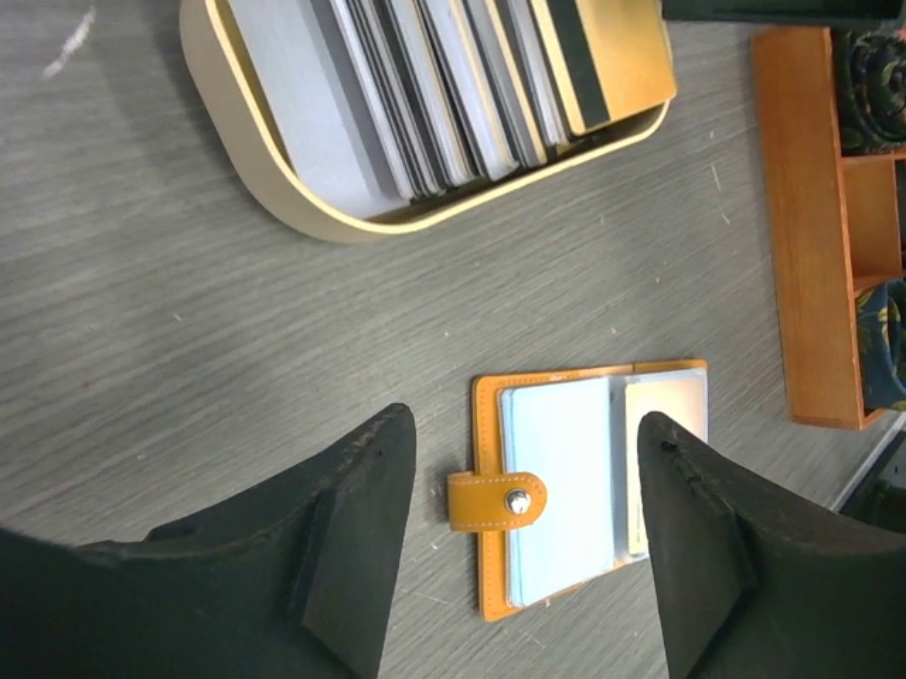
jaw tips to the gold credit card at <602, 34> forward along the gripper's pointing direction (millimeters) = 172
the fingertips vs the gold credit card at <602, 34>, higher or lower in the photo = lower
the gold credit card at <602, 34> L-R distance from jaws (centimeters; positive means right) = 3.0
